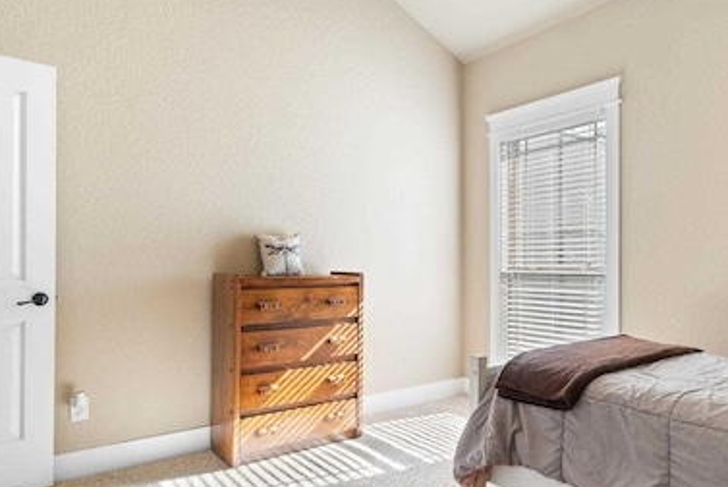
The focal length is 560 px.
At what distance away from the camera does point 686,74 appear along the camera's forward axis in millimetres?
2908

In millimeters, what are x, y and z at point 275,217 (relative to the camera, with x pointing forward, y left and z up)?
(3494, 537, 159)

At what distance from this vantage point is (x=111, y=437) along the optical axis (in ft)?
9.73

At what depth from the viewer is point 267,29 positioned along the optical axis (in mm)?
3504

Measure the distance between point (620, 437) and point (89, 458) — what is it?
255 centimetres

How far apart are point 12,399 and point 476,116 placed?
341 centimetres

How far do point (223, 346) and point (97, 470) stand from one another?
850mm

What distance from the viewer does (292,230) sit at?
11.7 ft

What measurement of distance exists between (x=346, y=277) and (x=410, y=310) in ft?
2.88

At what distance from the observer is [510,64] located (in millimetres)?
3964

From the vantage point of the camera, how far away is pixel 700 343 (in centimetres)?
282

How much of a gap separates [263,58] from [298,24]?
0.36 m

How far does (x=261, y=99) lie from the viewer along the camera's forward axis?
3.47 metres

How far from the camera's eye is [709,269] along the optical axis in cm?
279

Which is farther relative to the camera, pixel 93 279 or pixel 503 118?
pixel 503 118

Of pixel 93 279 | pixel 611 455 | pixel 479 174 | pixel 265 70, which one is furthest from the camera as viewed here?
pixel 479 174

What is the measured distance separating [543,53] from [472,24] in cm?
57

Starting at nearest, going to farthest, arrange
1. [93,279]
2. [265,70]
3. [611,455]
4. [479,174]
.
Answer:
[611,455] → [93,279] → [265,70] → [479,174]

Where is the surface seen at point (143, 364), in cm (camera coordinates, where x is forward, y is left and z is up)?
(306, 117, -65)

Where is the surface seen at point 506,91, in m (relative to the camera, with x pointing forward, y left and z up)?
(4.00, -1.05, 1.10)

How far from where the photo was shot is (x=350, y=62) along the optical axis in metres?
3.83

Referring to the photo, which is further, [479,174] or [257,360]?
[479,174]

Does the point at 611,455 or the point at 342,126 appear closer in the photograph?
the point at 611,455
